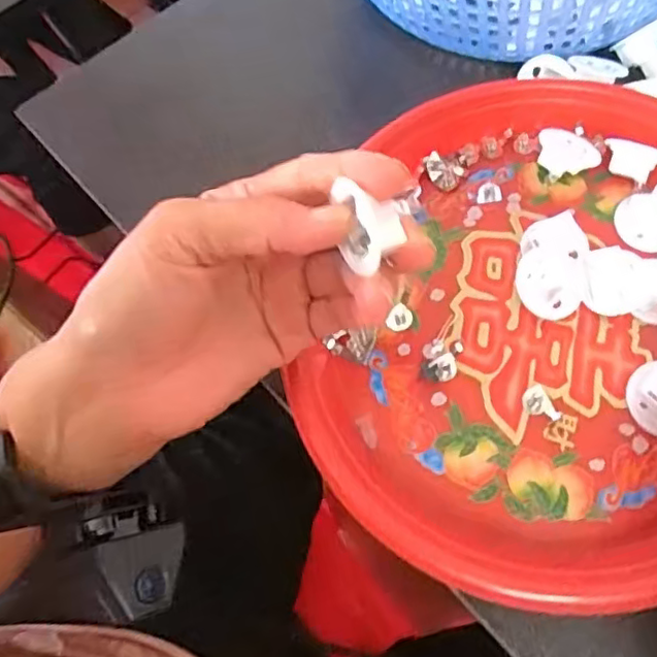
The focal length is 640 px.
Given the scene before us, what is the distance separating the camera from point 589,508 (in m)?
0.262

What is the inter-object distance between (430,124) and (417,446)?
162mm

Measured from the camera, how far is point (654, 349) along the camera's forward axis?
27.6 cm

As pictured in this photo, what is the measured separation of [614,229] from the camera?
30.2 centimetres

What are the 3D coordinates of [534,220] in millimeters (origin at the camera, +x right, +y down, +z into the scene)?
(107, -56, 310)

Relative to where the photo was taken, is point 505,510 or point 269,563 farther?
point 269,563

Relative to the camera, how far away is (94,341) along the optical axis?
23.1 centimetres

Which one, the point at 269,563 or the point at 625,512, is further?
the point at 269,563

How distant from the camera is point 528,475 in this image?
10.70 inches

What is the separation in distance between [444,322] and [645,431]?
10.3 cm

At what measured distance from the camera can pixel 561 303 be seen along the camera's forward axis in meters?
0.283

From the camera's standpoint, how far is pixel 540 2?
0.279 meters

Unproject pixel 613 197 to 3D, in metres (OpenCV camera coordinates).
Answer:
(0.149, -0.068, 0.307)

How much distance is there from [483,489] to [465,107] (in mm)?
190

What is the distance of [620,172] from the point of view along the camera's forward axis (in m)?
0.300

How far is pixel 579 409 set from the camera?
0.276 m

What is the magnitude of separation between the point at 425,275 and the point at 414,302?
0.015 m

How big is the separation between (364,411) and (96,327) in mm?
122

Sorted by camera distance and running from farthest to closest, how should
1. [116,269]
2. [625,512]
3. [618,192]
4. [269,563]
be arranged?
1. [269,563]
2. [618,192]
3. [625,512]
4. [116,269]

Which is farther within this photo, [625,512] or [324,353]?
[324,353]

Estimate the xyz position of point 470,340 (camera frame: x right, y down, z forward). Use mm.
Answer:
(69, 5, 297)

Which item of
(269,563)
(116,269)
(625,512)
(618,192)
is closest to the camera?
(116,269)

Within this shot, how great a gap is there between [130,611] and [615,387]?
0.209 metres
